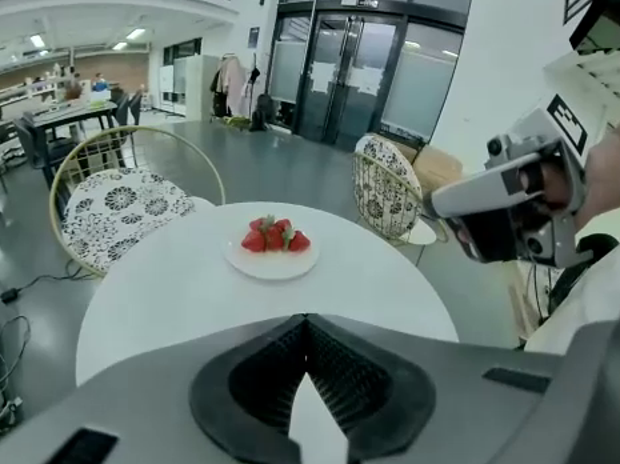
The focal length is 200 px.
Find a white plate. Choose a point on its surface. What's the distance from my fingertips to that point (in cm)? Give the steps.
Where the fingertips would meet: pixel (315, 309), depth ≈ 11.0 cm
White plate: pixel (259, 264), depth ≈ 27.5 cm
Forward = object depth − fingertip depth = 27.5 − 11.0 = 16.5 cm
Right of the fingertips ≈ -6.7 cm
Down from the fingertips ≈ 1.4 cm
Straight-line distance = √(forward² + right² + down²) = √(16.5² + (-6.7)² + 1.4²) = 17.9 cm
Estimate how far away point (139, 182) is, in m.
0.578
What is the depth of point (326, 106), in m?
3.502
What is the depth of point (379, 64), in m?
2.735
